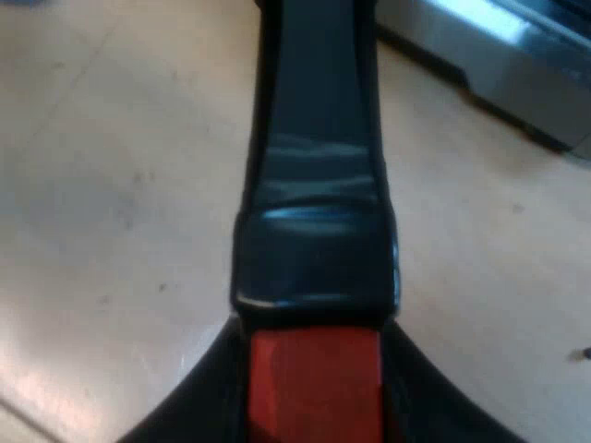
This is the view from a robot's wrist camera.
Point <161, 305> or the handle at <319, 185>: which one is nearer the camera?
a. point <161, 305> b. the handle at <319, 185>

b

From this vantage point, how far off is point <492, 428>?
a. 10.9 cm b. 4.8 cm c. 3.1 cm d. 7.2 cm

d

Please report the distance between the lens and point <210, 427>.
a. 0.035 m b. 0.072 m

b

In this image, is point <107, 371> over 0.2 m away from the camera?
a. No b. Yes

b

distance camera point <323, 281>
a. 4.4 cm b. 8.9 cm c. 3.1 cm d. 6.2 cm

b

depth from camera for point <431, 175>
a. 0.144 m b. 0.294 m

b

